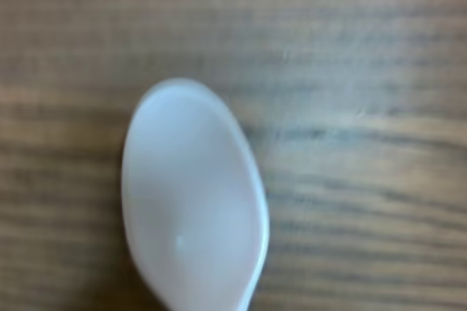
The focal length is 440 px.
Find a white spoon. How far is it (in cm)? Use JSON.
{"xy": [195, 211], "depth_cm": 10.2}
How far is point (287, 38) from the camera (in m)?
0.106
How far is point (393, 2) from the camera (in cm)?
10.6
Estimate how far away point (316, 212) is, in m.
0.110
